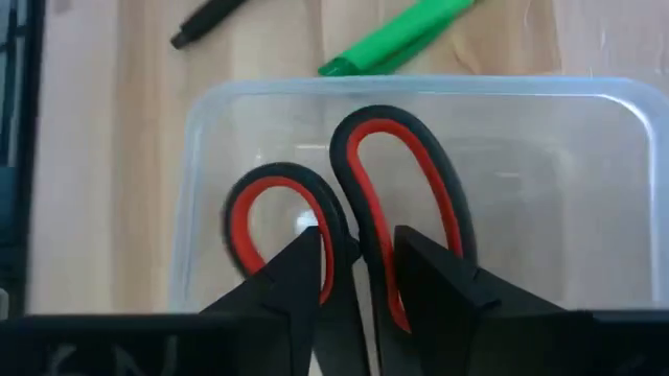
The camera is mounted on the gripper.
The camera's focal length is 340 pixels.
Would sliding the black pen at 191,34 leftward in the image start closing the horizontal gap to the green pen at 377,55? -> no
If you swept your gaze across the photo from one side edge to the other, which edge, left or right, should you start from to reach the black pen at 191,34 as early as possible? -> left
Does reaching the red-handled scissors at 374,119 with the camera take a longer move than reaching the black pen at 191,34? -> no
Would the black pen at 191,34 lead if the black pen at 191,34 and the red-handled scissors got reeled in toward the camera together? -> no
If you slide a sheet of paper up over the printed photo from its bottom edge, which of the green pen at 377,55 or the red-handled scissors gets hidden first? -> the red-handled scissors
